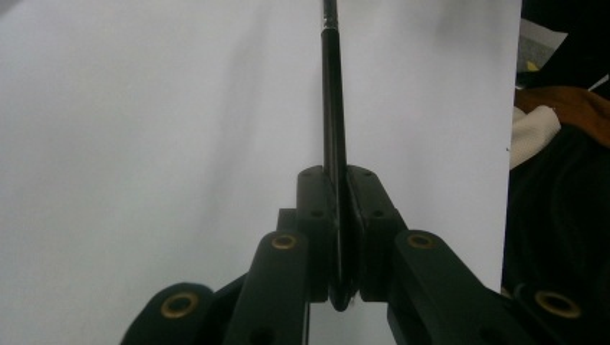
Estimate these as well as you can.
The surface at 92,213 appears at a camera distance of 13 cm.
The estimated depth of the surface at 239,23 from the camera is 20 cm.
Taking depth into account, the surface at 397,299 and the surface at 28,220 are 15 cm apart.
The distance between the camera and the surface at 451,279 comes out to 6 cm.
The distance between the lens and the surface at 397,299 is 7 cm.
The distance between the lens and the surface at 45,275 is 12 cm.
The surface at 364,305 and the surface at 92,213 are 13 cm apart.
